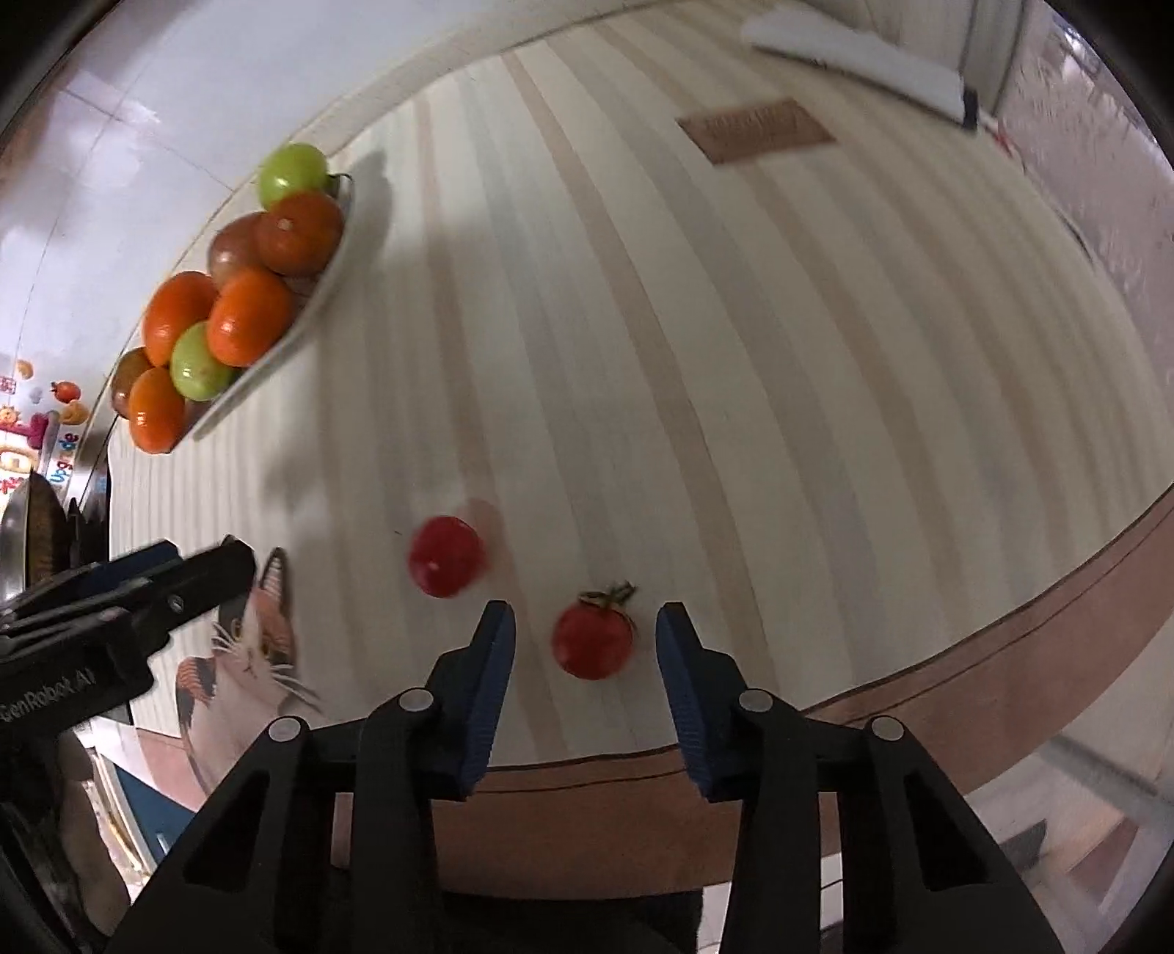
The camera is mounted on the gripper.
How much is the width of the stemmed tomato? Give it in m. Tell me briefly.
Around 0.03 m across.

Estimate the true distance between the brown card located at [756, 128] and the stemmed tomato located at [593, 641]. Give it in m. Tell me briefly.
0.26 m or so.

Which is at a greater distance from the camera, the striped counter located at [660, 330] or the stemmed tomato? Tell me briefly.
The striped counter is further away.

